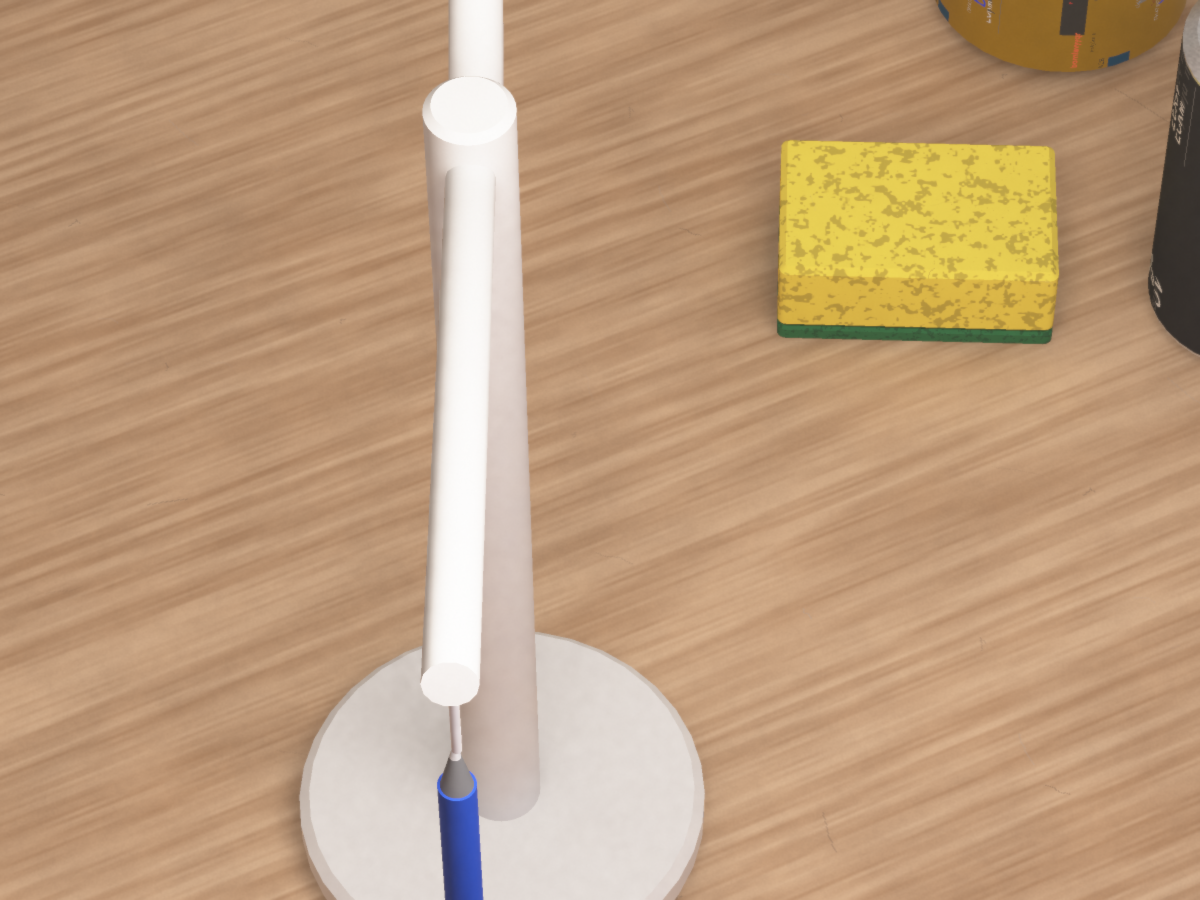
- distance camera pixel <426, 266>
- Somewhere near 140 cm.
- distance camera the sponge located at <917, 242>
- Somewhere near 136 cm.
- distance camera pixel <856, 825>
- Somewhere near 126 cm.
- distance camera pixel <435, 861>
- Somewhere near 124 cm.
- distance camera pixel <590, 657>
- Somewhere near 128 cm.
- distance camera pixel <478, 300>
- Somewhere near 98 cm.
